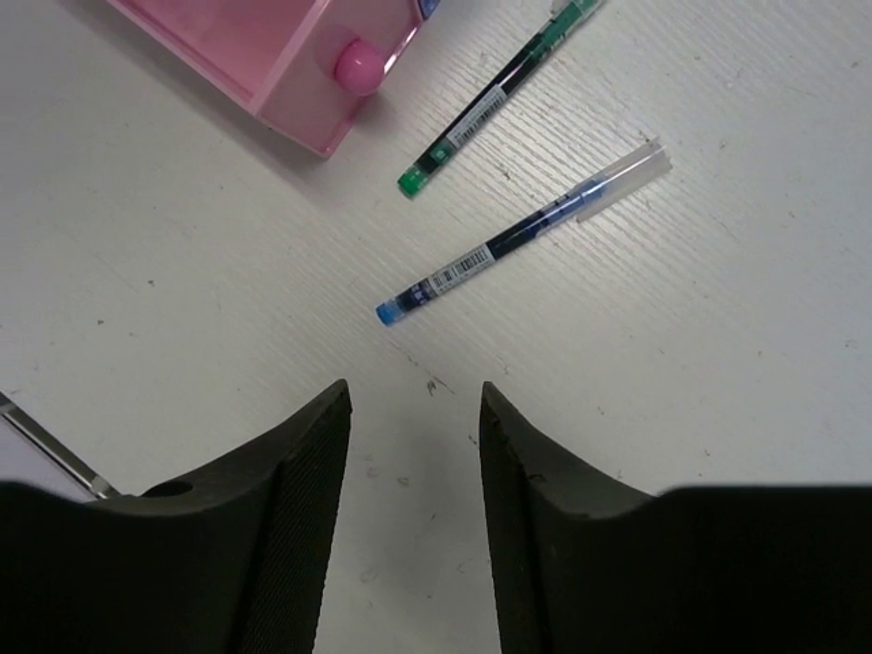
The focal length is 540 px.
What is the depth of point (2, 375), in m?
0.278
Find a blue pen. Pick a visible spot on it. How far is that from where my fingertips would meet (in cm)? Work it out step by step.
Where the fingertips would meet: at (413, 394), depth ~ 14.9 cm
Blue pen: at (643, 164), depth ~ 22.7 cm
Forward = object depth - fingertip depth = 22.7 - 14.9 = 7.8 cm
Right of the fingertips ~ 9.5 cm
Down from the fingertips ~ -9.0 cm
Distance = sqrt(forward**2 + right**2 + down**2) = sqrt(7.8**2 + 9.5**2 + (-9.0)**2) = 15.2 cm
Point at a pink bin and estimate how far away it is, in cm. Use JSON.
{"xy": [301, 61], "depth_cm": 17.3}
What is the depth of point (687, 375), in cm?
23.6
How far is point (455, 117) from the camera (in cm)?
23.4
